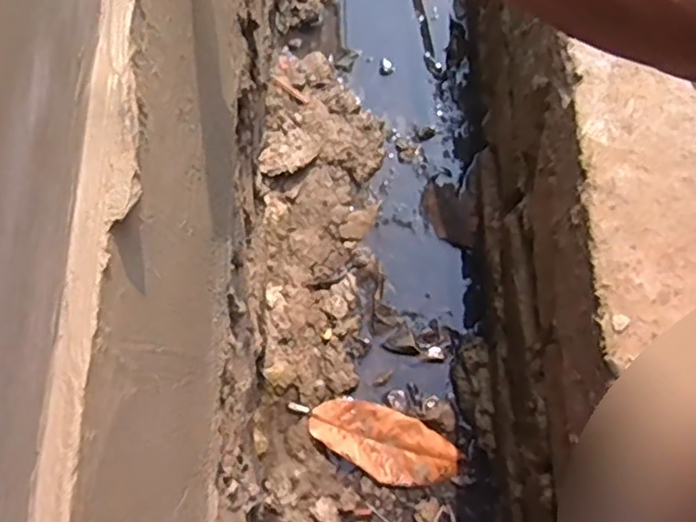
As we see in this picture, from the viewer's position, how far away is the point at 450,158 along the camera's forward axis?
3.280 feet

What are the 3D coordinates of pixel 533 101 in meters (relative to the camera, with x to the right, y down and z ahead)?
(0.209, -0.180, 0.730)

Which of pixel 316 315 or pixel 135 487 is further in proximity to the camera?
pixel 316 315

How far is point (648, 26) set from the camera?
1.205 feet

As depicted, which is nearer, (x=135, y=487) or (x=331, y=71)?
(x=135, y=487)

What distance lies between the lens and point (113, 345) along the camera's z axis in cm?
32.9

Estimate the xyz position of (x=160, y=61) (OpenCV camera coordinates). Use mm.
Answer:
(-116, -123, 400)

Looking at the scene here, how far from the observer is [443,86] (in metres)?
1.04

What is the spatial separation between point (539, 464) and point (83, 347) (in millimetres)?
543

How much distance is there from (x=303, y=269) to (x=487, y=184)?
11.45 inches

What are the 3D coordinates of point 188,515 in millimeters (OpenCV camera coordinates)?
(-111, 177, 451)

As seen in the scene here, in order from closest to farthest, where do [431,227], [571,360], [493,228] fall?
[571,360]
[493,228]
[431,227]

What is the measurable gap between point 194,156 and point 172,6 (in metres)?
0.10

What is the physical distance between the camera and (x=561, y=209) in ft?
2.09

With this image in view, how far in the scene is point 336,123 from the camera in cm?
102.1

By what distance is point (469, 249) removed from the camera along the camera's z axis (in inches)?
37.41

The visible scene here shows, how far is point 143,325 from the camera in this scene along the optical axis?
0.37 metres

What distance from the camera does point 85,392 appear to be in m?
0.30

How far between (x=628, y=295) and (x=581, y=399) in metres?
0.10

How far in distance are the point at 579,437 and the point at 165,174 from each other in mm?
434

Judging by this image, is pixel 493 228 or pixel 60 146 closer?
pixel 60 146

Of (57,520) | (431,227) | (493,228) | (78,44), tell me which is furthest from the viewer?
(431,227)

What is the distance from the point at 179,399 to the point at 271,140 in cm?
62.1
